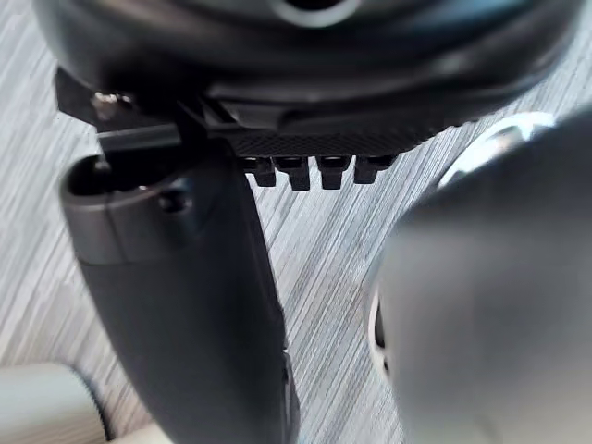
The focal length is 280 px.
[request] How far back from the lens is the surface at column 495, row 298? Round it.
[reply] 14 centimetres.
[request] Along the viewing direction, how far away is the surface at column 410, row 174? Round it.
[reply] The depth is 55 centimetres.
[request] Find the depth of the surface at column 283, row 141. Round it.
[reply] Its depth is about 7 centimetres.
